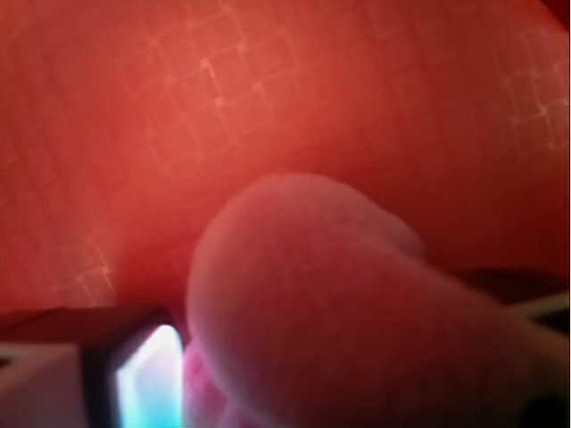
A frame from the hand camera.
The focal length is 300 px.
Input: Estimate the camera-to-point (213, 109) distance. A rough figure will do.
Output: Roughly 60 millimetres.
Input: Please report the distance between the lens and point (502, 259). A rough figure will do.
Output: Roughly 63 millimetres.
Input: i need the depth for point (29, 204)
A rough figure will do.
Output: Roughly 68 millimetres.
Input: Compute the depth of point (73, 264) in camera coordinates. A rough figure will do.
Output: Roughly 70 millimetres.
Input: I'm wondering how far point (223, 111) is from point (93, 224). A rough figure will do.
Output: Roughly 40 millimetres.
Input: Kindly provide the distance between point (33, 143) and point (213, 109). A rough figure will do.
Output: Roughly 45 millimetres.
